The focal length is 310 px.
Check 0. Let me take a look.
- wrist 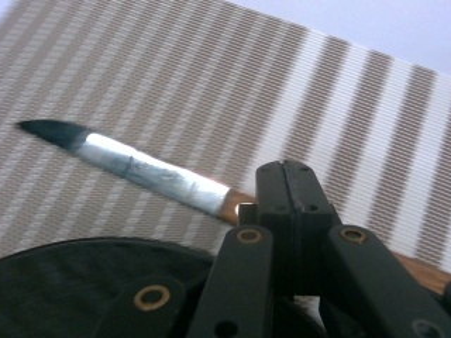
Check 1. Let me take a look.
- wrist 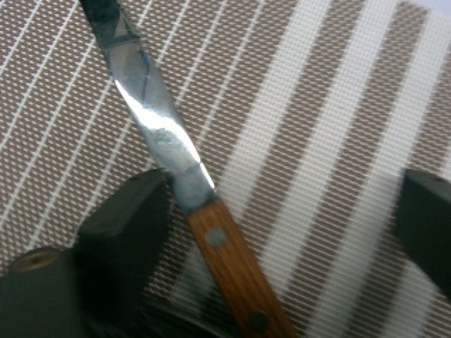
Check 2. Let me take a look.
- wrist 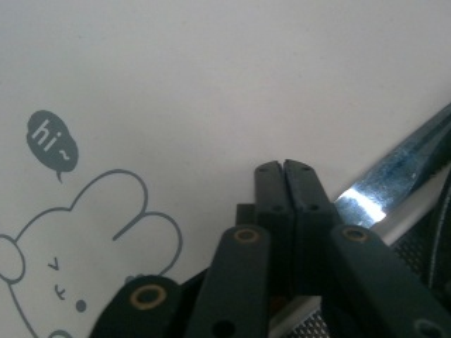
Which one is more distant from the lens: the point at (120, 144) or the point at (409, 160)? the point at (120, 144)
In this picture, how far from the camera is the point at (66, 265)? 129 mm
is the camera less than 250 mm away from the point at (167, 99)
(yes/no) yes
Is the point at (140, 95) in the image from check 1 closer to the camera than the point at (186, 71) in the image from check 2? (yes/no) yes
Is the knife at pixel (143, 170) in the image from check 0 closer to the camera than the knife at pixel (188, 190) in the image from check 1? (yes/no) no
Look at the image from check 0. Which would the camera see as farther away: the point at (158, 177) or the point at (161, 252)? the point at (158, 177)
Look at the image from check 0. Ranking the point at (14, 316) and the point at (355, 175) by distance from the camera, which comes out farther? the point at (355, 175)
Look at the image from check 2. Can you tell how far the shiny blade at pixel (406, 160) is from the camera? 105 mm
